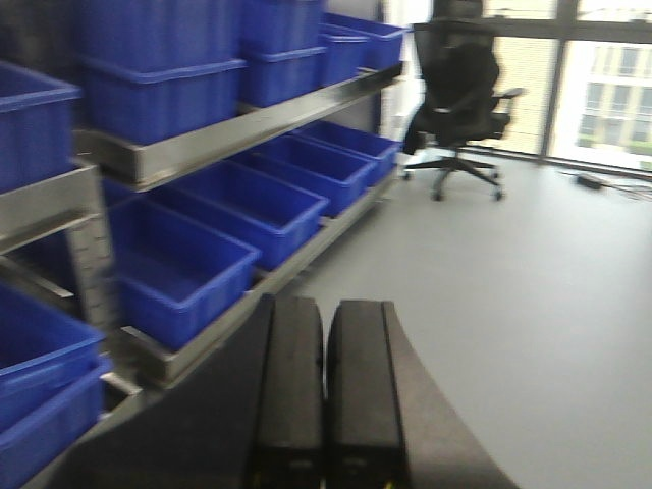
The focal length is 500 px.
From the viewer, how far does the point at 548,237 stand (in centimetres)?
249.1

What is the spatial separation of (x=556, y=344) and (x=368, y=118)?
68.25 inches

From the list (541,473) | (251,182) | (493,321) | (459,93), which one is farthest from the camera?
(459,93)

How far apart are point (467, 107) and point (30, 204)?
258.7cm

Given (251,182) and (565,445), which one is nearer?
(565,445)

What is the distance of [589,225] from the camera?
263.4 cm

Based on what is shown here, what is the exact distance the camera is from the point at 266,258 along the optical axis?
170.3 centimetres

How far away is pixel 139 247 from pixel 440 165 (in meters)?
2.16

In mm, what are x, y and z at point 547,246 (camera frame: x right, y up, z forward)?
(1073, -114, 2403)

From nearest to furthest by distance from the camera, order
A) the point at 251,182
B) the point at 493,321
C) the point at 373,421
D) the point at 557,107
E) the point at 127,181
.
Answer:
1. the point at 373,421
2. the point at 127,181
3. the point at 493,321
4. the point at 251,182
5. the point at 557,107

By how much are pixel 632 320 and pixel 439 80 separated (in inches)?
66.43

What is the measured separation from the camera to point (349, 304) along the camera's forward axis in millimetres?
113

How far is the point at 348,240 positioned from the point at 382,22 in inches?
48.22

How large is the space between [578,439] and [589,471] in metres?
0.10

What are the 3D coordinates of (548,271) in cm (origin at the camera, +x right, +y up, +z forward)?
(97.4, -21.2, 217.2)

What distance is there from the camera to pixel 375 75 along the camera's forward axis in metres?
2.45

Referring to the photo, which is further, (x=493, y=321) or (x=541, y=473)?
(x=493, y=321)

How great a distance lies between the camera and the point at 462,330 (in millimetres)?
1765

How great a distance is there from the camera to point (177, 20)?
3.634ft

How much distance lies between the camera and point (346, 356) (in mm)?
96

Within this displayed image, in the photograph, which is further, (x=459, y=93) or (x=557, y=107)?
(x=557, y=107)

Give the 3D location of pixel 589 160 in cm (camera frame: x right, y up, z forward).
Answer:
(186.6, 42.7, 354.0)

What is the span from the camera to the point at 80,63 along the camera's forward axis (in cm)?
107.7
